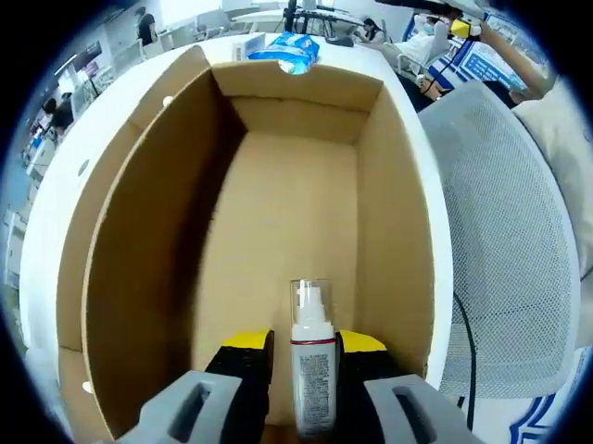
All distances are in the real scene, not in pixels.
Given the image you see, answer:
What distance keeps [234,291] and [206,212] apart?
2.85 inches

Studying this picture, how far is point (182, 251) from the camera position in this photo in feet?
0.438

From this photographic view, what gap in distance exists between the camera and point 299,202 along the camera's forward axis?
6.51 inches

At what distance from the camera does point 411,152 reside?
3.29 inches

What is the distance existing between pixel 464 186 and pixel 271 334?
0.302 m

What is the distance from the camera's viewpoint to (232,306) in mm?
133

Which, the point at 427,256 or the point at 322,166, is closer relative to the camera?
the point at 427,256

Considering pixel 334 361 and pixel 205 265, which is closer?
pixel 334 361

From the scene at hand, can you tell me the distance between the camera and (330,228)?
0.162m

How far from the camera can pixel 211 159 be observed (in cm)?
15.7

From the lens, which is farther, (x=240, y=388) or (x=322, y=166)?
(x=322, y=166)

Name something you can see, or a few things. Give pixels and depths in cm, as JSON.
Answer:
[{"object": "open brown cardboard shoe box", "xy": [139, 231], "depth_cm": 8.7}, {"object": "white label", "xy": [311, 370], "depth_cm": 8.5}]

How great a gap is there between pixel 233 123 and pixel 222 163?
0.048 metres

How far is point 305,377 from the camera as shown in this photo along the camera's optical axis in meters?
0.083

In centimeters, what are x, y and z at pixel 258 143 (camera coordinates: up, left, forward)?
(10.1, 4.9, 18.1)

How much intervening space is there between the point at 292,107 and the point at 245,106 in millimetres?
46

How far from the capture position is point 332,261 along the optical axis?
0.154 meters

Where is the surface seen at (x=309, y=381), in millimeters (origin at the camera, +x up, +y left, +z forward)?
(-73, -2, 82)
